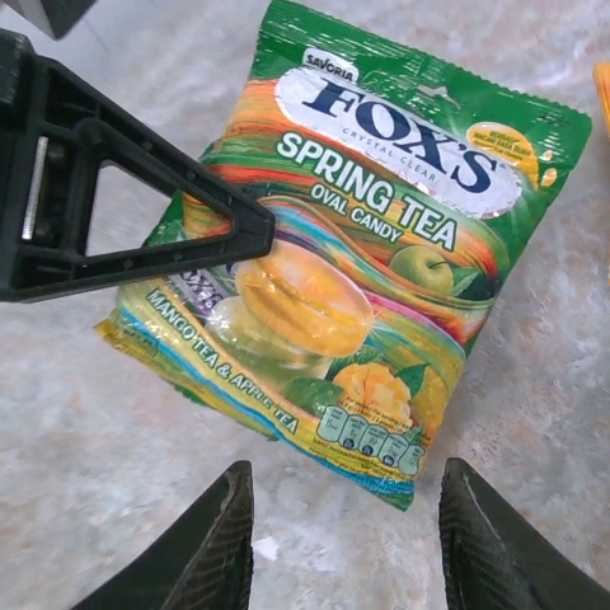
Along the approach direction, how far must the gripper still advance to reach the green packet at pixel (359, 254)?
About 9.3 cm.

